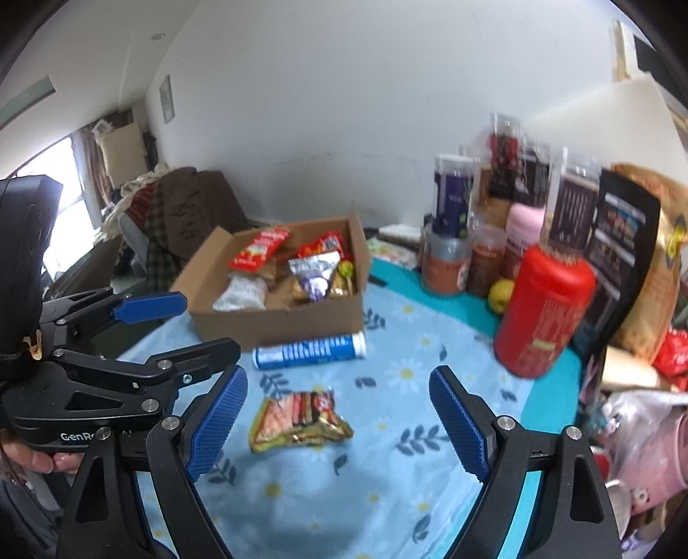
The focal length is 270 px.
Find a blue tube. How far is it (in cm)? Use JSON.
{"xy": [349, 346], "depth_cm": 32.1}
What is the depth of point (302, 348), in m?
0.324
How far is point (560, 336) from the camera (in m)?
0.215
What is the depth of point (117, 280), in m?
1.328
